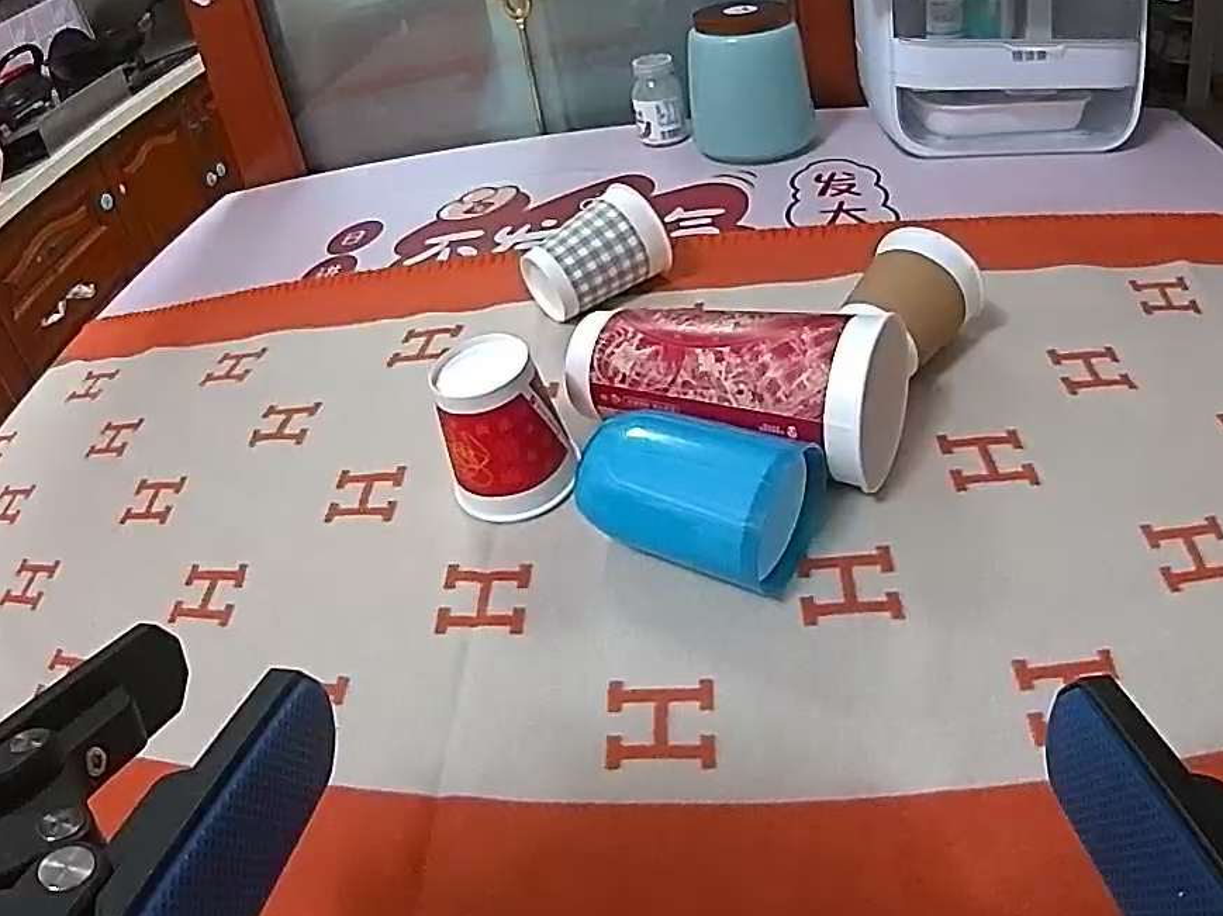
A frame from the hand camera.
Starting from the middle of the photo, should the arm slide right or left to avoid the brown cup located at (x=921, y=276)?
left
After exchanging the two side halves of this picture, would the right half contain the brown cup located at (x=921, y=276)?
no
Suppose the photo is turned upside down. Does the teal canister end up nearer the bottom than the small red paper cup located at (x=514, y=460)?
yes
On a mirror-reversed display of this view, which side of the teal canister would the small red paper cup located at (x=514, y=460) show up on, left or right?
right
If rows were numbered upward starting from the bottom edge, which of the blue plastic cup located at (x=710, y=498) or the teal canister would be in a lower-numbered row?
the blue plastic cup
Is a leftward move in the image the correct choice for getting from the small red paper cup located at (x=514, y=460) to the tall red patterned cup located at (x=819, y=377)?
no
